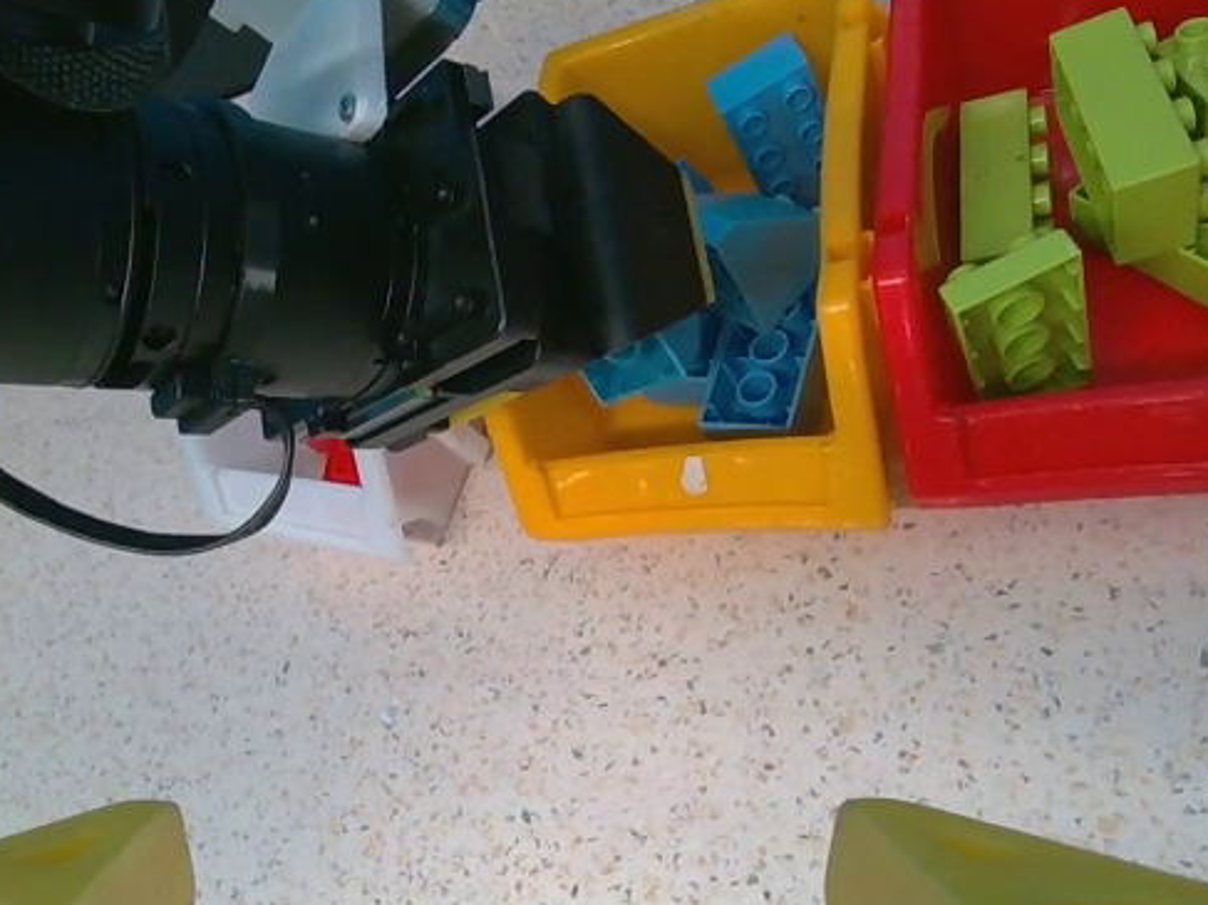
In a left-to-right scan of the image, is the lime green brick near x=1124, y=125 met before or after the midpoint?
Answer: after
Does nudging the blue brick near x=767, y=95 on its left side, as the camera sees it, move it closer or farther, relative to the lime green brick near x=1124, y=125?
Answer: closer
